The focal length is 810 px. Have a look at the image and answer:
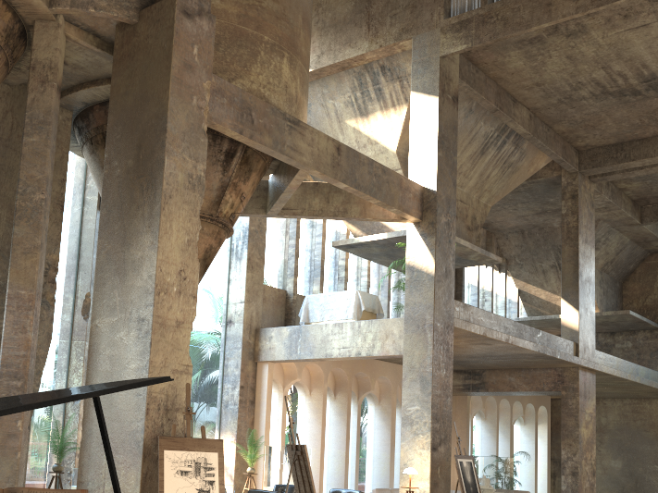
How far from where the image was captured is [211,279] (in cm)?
6347

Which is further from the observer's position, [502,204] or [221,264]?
[221,264]

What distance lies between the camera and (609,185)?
23.5 m

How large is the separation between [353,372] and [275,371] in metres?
2.49

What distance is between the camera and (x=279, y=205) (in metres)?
14.4

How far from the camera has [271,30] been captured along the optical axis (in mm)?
12255

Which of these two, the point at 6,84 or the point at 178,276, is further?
the point at 6,84

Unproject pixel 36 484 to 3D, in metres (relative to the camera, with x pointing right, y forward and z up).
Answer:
(-14.59, 38.85, -11.82)

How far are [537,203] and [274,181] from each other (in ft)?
38.1

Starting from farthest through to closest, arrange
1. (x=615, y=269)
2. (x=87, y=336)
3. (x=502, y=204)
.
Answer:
(x=615, y=269), (x=502, y=204), (x=87, y=336)

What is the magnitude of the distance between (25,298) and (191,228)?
2024 mm

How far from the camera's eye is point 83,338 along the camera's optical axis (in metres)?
14.2

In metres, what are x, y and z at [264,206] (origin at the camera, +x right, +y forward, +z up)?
(-1.19, 14.95, 0.71)

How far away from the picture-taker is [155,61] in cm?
938

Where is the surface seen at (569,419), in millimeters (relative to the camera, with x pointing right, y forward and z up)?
(5849, 19855, -4221)

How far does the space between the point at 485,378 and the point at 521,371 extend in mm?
1010

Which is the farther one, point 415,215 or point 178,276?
point 415,215

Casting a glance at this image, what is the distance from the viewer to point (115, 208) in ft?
30.4

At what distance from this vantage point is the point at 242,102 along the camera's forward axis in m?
11.4

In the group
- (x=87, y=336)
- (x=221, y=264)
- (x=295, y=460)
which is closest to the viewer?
(x=295, y=460)

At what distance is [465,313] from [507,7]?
552 centimetres

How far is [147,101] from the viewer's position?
9.32m

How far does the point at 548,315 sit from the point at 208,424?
127ft
